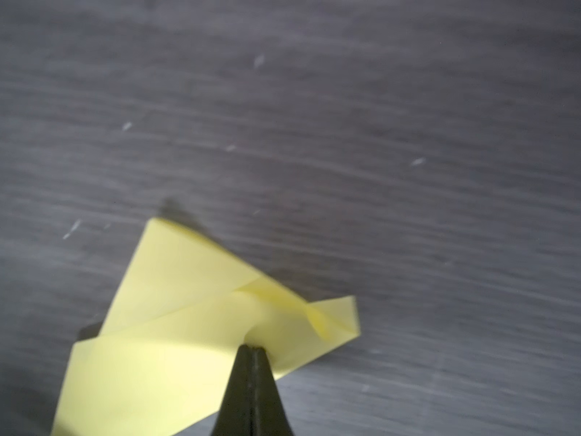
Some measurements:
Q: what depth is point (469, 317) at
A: 96 millimeters.
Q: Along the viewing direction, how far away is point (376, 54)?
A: 72 millimeters.
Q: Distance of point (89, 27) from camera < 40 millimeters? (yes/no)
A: No.
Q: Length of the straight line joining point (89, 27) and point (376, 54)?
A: 83 millimeters.
